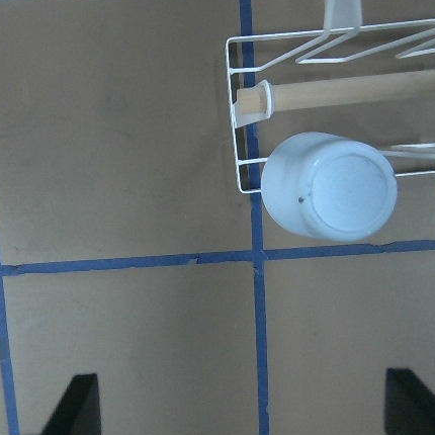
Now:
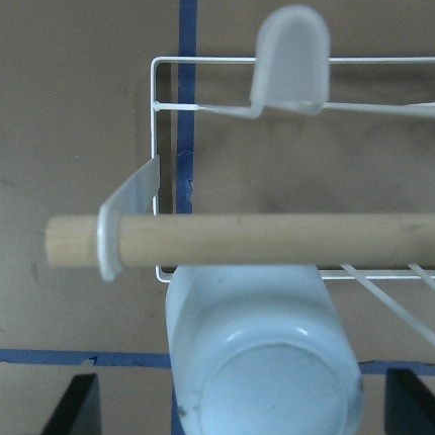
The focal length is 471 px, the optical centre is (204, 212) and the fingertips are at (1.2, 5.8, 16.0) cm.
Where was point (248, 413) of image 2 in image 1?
[337, 196]
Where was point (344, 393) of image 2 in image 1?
[387, 179]
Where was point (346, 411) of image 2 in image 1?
[388, 191]
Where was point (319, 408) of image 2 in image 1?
[374, 190]
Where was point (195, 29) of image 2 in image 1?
[251, 19]
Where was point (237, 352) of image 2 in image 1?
[328, 161]
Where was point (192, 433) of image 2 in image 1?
[308, 210]
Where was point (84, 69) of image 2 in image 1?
[178, 52]
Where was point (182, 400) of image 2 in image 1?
[301, 192]
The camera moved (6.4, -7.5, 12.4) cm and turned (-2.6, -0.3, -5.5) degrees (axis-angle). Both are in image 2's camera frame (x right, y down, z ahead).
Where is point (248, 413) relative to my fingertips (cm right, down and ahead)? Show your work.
In image 1: (337, 196)
Lens distortion: small
With the camera's turn undone = (337, 196) rotated by (2.6, 0.3, 5.5) degrees = (342, 188)
Shift in y = 188 - 413 = -225 px
Pixels from centre = 188 - 212 = -24 px
Depth = (focal length × move down - pixels from centre × move ahead) / shift = (471 × (-7.5) - (-24) × 12.4) / (-225) = (-3532.5 - (-297.6)) / (-225) = -3234.9 / (-225) = 14.4 cm
Right of the camera = (x - centre x) × depth / focal length = (248 - 204) × 14.4 / 471 = 1.3 cm
Down from the camera = (y - centre y) × depth / focal length = (413 - 212) × 14.4 / 471 = 6.1 cm
Offset = (right, down, depth) - fingertips = (1.3, 6.1, 14.4) - (1.2, 5.8, 16.0) = (0.1, 0.3, -1.6) cm
Between the fingers? yes
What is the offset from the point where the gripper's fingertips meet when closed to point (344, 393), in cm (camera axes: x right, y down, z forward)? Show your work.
In image 1: (387, 179)
Lens distortion: small
With the camera's turn undone = (387, 179) rotated by (2.6, 0.3, 5.5) degrees = (394, 175)
Shift in y = 175 - 393 = -218 px
Pixels from centre = 175 - 212 = -37 px
Depth = (focal length × move down - pixels from centre × move ahead) / shift = (471 × (-7.5) - (-37) × 12.4) / (-218) = (-3532.5 - (-458.8)) / (-218) = -3073.7 / (-218) = 14.1 cm
Right of the camera = (x - centre x) × depth / focal length = (344 - 204) × 14.1 / 471 = 4.2 cm
Down from the camera = (y - centre y) × depth / focal length = (393 - 212) × 14.1 / 471 = 5.4 cm
Offset = (right, down, depth) - fingertips = (4.2, 5.4, 14.1) - (1.2, 5.8, 16.0) = (3.0, -0.4, -1.9) cm
Between the fingers? maybe
